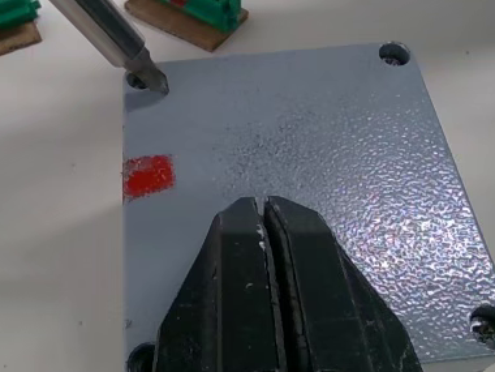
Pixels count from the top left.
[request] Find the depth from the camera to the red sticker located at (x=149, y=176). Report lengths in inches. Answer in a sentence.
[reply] The red sticker located at (x=149, y=176) sits 4.2 in from the camera.
